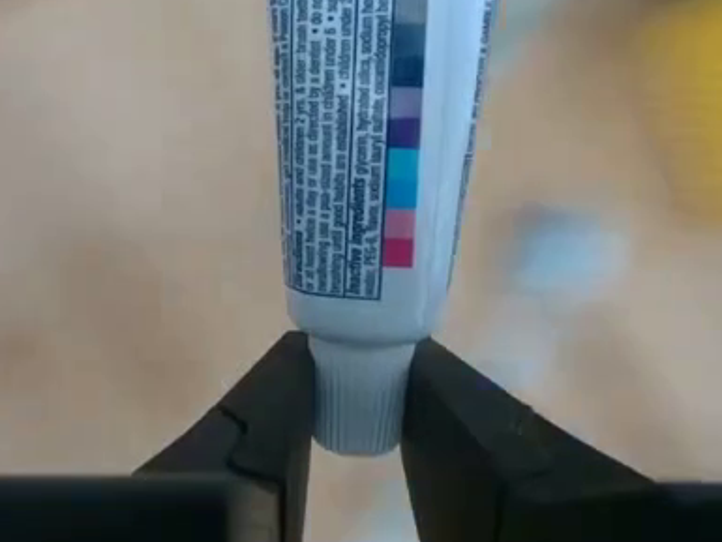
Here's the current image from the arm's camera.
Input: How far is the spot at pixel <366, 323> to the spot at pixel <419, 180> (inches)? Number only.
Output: 0.8
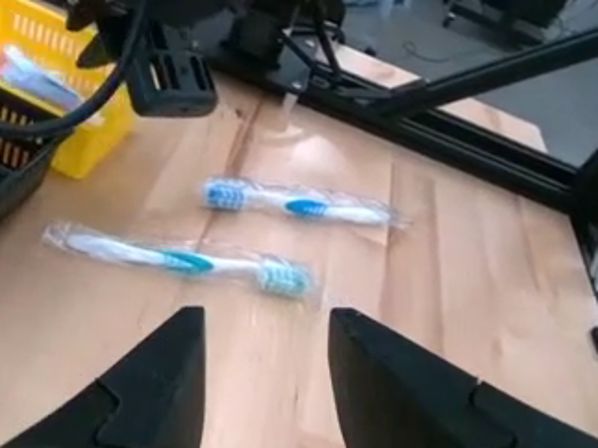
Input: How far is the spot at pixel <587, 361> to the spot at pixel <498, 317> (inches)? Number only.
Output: 2.8
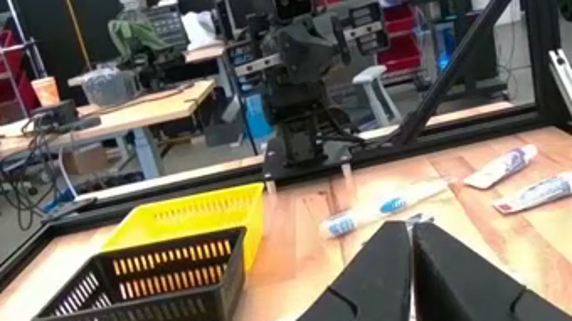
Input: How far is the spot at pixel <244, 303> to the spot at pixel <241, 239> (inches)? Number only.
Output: 2.2
